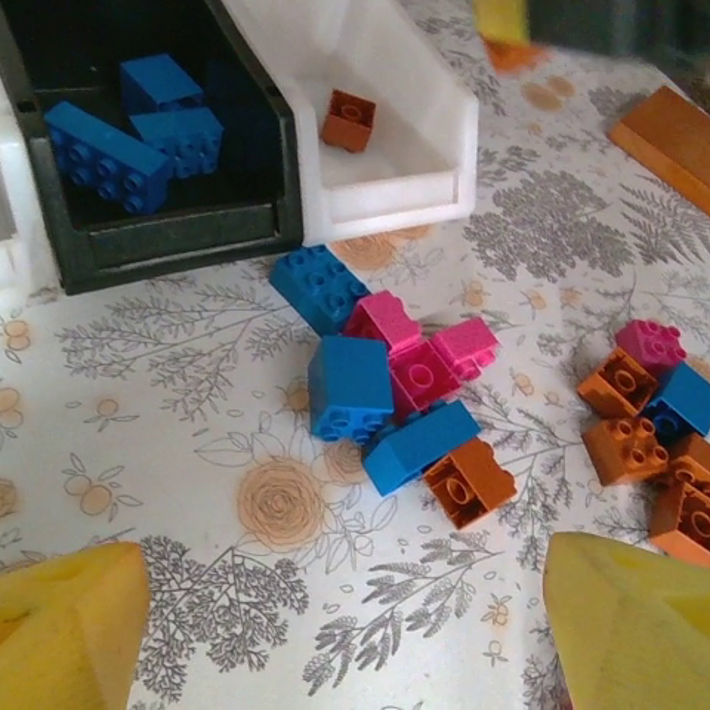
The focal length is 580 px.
Query: Assuming grippers parked at each side edge of the image and the closer one picks things up, will the right gripper pick up the orange brick at (469,484)?
A. no
B. yes
Result: B
Query: Would a gripper moving from the orange brick at (469,484) to the small blue rectangular plastic brick at (315,281) need to go rightward in the frame?
A. no
B. yes
Result: A
Query: If this photo were turned upside down, which would then appear higher in it: the orange brick at (469,484) or the small blue rectangular plastic brick at (315,281)?
A. the small blue rectangular plastic brick
B. the orange brick
Result: B
